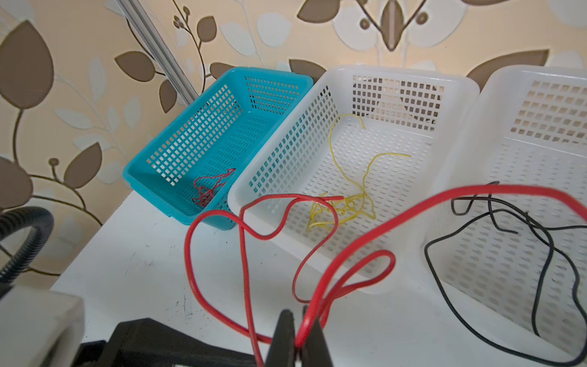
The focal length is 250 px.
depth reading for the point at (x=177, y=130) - 55.3 cm
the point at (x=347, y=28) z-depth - 43.7 cm
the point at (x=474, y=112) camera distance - 33.0 cm
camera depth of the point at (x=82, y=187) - 60.0 cm
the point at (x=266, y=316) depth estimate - 36.7 cm
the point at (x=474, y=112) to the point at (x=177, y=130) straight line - 54.4 cm
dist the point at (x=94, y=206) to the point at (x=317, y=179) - 56.5 cm
